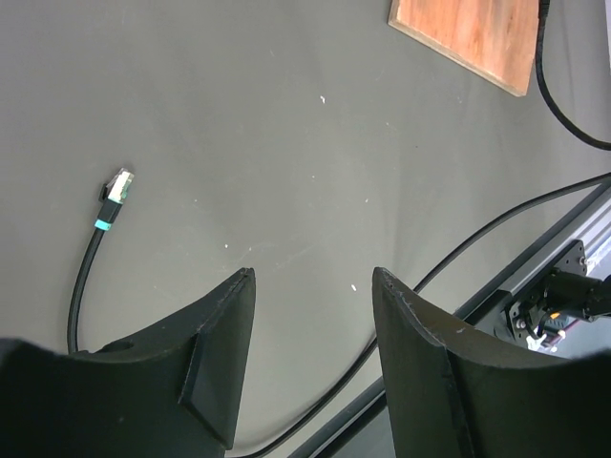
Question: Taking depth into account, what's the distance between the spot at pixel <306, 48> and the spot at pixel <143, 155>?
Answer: 16.3 cm

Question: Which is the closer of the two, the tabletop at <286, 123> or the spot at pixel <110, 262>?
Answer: The spot at pixel <110, 262>

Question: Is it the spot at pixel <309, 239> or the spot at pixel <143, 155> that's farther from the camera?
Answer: The spot at pixel <309, 239>

